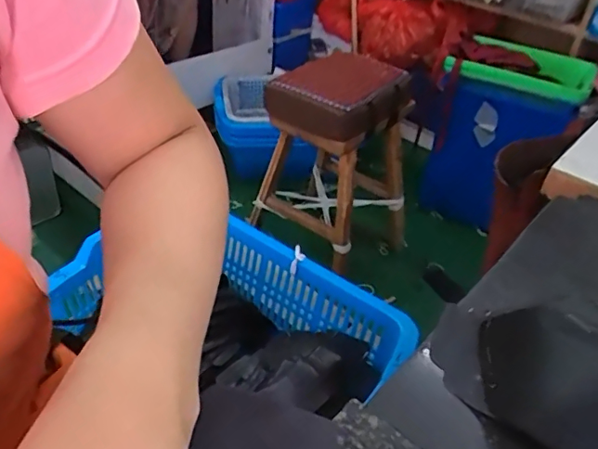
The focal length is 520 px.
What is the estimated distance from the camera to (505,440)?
0.923 feet

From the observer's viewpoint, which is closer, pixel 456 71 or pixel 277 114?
pixel 277 114

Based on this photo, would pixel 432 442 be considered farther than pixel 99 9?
Yes

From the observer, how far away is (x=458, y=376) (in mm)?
315

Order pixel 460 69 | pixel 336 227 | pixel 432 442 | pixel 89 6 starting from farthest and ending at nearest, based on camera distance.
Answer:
pixel 460 69, pixel 336 227, pixel 432 442, pixel 89 6

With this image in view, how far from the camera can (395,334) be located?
0.83 m

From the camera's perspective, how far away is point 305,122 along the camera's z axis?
116.8cm

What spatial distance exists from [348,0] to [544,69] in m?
0.90

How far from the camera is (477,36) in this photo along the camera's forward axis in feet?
5.19

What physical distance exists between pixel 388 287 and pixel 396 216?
0.22m

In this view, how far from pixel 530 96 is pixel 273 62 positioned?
112.8 cm

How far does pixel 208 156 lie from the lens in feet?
1.06

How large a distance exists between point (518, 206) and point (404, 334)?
0.878 ft

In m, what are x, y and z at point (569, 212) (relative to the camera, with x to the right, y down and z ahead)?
(0.272, -0.012, 0.526)

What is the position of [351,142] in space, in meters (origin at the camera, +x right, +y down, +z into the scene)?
(0.117, -0.183, 1.167)

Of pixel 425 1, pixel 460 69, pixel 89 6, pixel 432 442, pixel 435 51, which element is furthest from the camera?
pixel 425 1

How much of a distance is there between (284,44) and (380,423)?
2112 millimetres

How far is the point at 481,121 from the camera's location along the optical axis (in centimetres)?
157.3

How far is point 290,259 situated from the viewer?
941 millimetres

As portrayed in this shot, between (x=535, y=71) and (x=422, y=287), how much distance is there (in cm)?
65.1

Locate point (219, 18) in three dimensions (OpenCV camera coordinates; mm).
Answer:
(-309, -804, 2033)

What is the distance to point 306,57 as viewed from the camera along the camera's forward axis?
7.386ft

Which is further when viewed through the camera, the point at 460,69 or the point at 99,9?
the point at 460,69
